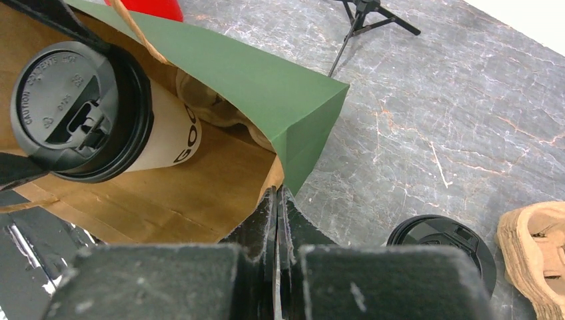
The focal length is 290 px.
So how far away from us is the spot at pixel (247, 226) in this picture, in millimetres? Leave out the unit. 93
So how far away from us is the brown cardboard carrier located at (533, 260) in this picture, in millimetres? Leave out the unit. 283
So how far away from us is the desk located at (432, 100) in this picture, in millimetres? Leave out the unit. 441
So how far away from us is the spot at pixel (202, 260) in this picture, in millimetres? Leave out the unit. 33
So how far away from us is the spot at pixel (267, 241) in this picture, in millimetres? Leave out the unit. 80
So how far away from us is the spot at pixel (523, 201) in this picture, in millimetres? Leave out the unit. 380
